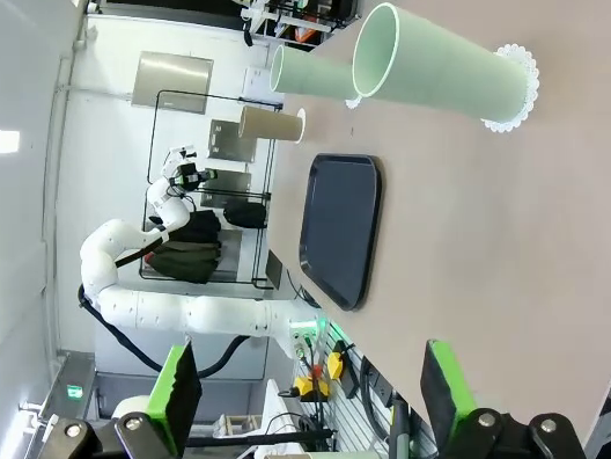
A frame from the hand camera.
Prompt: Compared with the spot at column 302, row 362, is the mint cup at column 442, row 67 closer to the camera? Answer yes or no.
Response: yes

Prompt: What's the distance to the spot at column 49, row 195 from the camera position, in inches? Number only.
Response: 159.3

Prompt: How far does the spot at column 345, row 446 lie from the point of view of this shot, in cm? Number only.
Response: 97.4

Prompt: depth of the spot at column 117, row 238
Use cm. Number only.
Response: 119.2

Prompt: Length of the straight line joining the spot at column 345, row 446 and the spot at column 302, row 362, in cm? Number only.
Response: 27.6

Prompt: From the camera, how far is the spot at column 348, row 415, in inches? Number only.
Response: 38.7

